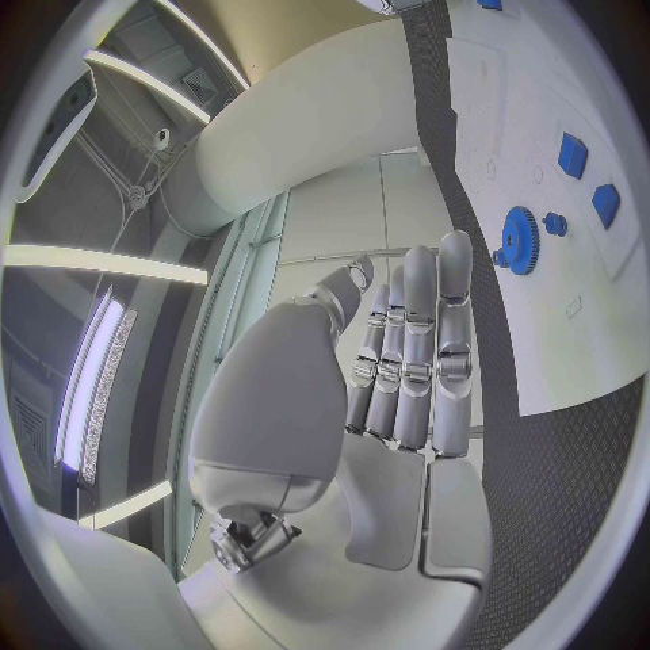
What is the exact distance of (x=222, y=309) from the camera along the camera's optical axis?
1609 mm

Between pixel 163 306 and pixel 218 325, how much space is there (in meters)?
0.576

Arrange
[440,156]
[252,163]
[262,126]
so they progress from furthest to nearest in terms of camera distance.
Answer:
[252,163]
[262,126]
[440,156]

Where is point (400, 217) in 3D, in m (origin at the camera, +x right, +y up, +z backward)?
(0.495, 0.604, -1.131)

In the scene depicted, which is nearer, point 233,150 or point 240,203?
point 233,150

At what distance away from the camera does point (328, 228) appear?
1342mm

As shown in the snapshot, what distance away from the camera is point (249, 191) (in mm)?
1291

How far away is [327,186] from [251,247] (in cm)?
96.2

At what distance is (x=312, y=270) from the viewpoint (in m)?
1.281

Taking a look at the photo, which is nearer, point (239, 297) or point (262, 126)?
point (262, 126)

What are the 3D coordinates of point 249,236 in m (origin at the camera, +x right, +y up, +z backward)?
(-0.863, 0.793, -1.826)

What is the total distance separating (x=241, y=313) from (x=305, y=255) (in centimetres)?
78.2

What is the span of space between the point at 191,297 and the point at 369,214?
1.705 metres

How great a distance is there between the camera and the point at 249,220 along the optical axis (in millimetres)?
1797

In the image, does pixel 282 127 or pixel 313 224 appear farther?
pixel 313 224

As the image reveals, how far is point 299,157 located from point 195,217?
44.44 inches

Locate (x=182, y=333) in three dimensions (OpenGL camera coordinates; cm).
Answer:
(-136.2, -5.5, -139.8)

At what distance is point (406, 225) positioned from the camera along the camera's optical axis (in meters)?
1.096

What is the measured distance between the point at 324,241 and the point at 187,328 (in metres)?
1.353

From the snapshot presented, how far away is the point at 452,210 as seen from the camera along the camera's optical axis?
339mm

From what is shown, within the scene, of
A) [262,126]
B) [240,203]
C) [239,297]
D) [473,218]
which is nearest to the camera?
[473,218]

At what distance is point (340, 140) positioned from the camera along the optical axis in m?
0.972

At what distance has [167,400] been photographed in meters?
1.252
